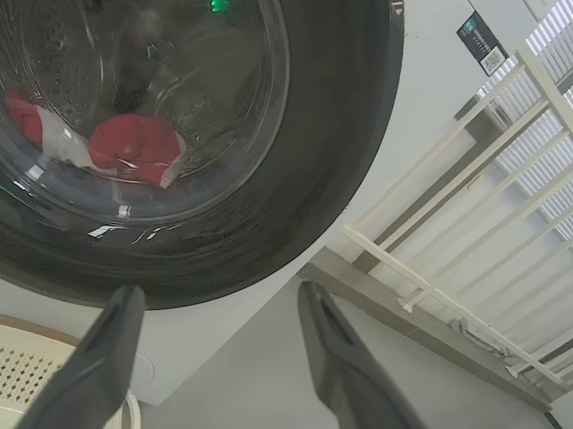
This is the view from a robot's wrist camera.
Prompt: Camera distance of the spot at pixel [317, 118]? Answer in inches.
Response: 15.1 inches

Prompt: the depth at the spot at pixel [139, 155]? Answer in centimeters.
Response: 47.4 centimeters

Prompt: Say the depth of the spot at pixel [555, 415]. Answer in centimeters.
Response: 268.2 centimeters

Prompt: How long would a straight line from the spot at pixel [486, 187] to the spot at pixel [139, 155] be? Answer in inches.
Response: 67.8 inches

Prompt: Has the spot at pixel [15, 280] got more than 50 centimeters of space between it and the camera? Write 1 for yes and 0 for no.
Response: 0

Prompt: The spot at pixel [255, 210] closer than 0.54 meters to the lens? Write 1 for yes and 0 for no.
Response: 1

